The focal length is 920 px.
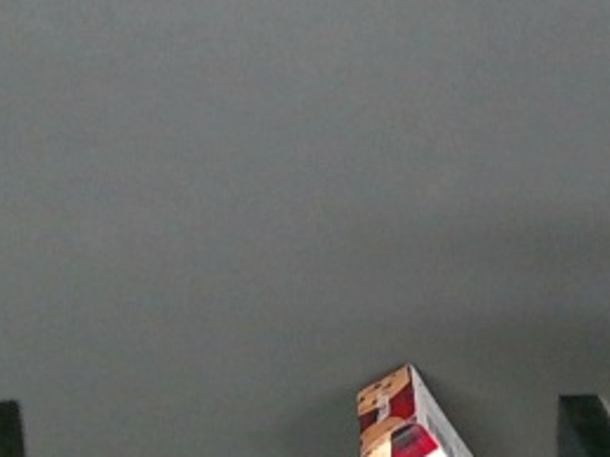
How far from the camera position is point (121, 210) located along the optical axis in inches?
22.86

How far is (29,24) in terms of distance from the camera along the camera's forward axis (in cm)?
55.6

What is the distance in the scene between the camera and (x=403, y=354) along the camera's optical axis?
58.7 cm

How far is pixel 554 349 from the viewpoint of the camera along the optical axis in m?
0.577

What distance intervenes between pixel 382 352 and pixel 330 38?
19.9 cm

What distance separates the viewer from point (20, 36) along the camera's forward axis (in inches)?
22.00

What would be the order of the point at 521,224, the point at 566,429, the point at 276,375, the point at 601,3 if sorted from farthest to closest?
the point at 276,375, the point at 521,224, the point at 601,3, the point at 566,429

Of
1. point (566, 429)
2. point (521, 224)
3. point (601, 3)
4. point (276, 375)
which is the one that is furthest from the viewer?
point (276, 375)

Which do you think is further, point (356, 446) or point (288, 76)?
point (356, 446)

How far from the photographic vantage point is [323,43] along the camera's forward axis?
54.3 cm

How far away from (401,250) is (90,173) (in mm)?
199

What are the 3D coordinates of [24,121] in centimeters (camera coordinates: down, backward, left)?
(-6.7, -57.2, 17.4)

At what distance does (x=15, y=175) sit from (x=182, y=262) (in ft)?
0.387

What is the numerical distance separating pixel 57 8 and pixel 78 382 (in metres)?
0.239

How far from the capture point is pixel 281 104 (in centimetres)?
55.4

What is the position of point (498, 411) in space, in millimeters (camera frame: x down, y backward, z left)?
(114, -590, -122)

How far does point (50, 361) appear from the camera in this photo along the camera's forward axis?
24.01 inches

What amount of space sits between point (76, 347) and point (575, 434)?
0.507 m

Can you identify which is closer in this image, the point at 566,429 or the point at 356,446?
the point at 566,429

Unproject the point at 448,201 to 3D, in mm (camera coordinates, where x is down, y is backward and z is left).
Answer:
(-17, -560, -88)

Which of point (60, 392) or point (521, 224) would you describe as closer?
point (521, 224)

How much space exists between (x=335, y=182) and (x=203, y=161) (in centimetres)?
8.2

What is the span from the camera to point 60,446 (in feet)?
2.048
